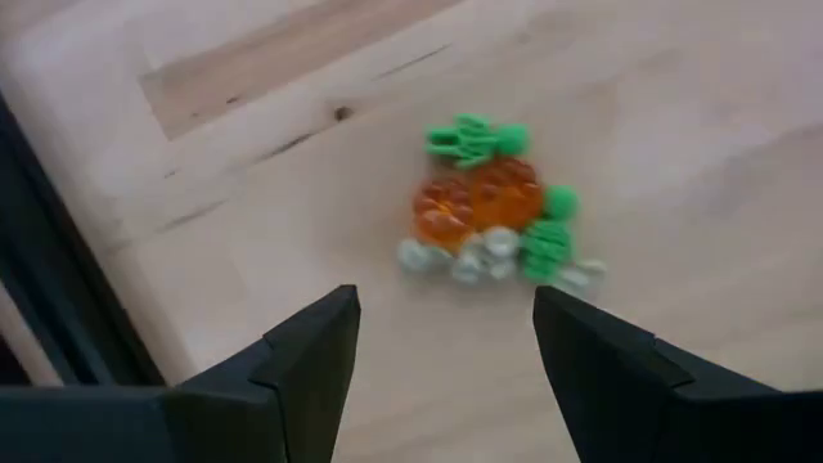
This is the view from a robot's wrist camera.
> Tell me the along-axis distance from the gripper's tips to the small green blob at pixel (561, 206).
around 4.8 centimetres
> Give me the in-plane correction for aiming the gripper at the small green blob at pixel (561, 206).
right 4.3 centimetres / up 1.4 centimetres
> how far in front of the tool tip is the tiny orange translucent pumpkin trinket at pixel (507, 190), along the approach
around 4.8 centimetres
